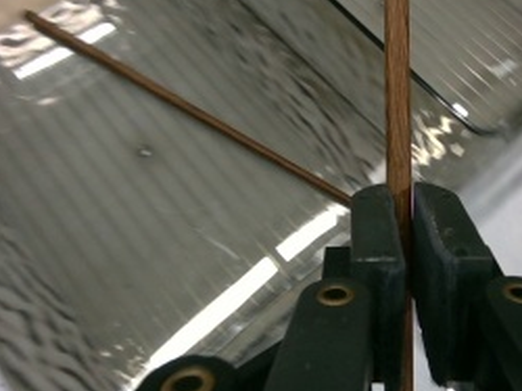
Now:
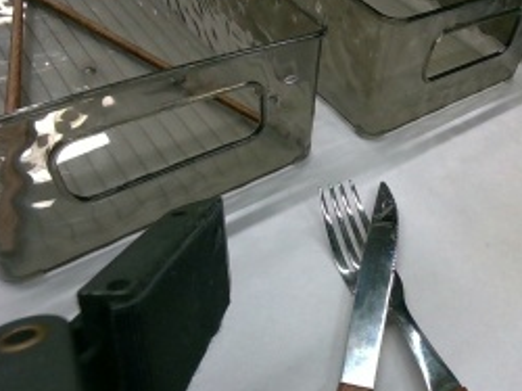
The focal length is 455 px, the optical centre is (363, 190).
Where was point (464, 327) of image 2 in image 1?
out of view
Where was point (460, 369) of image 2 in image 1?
out of view
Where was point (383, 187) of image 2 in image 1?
hidden
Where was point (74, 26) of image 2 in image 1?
[105, 78]
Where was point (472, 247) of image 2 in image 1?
out of view
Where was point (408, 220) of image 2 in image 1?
hidden
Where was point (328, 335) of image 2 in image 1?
out of view
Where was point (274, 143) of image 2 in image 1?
hidden
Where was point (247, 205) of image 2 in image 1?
hidden
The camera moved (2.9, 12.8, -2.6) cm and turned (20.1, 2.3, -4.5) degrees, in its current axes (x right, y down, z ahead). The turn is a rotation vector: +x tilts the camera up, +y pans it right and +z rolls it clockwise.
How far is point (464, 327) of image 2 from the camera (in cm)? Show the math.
In image 1: out of view, so can't triangulate
Estimated depth ≈ 19.7 cm
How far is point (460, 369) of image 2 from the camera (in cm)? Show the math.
In image 1: out of view, so can't triangulate
Estimated depth ≈ 18.3 cm
